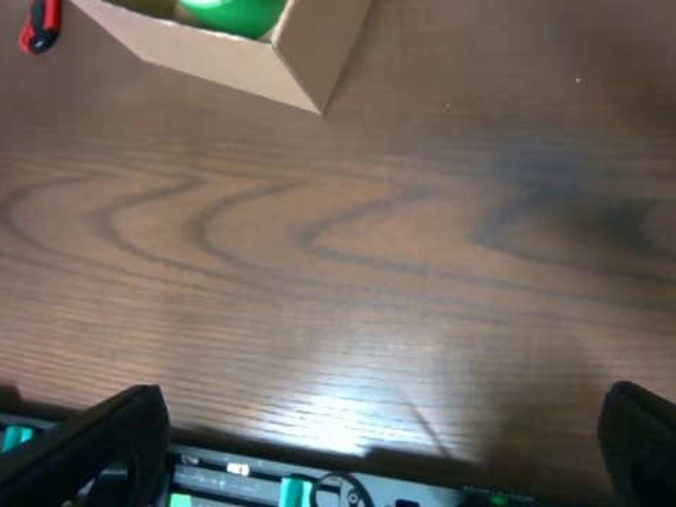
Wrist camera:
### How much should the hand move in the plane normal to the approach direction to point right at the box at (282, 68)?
Move the gripper 69 mm left and 56 mm up.

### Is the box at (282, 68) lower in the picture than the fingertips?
No.

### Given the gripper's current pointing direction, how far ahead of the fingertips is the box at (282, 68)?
The box at (282, 68) is 263 mm ahead.

